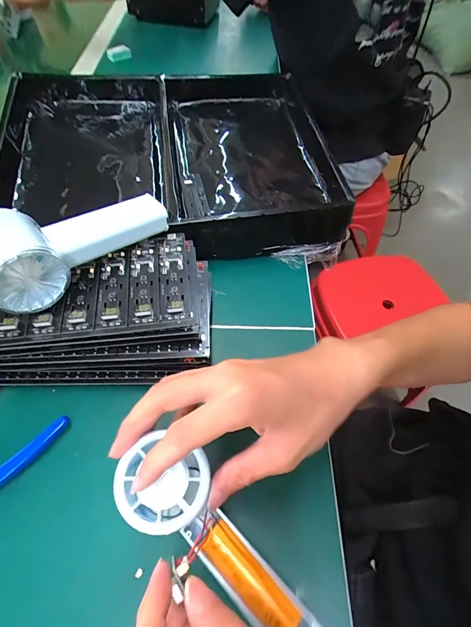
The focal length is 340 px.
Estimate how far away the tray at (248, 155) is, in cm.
42.5
